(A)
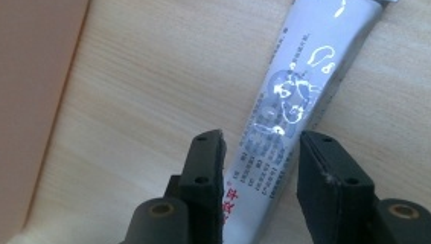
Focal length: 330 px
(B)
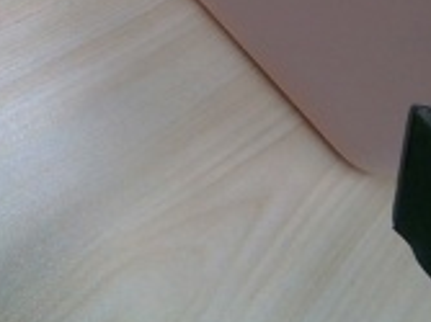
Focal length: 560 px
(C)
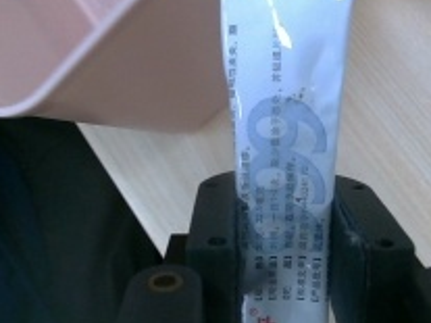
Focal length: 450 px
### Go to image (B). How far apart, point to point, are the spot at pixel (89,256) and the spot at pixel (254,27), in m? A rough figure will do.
0.11 m

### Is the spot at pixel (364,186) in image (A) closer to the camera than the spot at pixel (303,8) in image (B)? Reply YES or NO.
YES

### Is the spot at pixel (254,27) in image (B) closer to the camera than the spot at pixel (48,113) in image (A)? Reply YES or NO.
NO

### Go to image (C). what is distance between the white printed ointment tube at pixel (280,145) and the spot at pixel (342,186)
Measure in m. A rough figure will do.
0.02 m

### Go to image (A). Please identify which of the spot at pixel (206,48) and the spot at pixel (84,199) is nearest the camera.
the spot at pixel (206,48)

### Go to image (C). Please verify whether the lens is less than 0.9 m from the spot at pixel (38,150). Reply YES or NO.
YES

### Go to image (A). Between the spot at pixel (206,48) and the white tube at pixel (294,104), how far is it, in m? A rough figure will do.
0.05 m

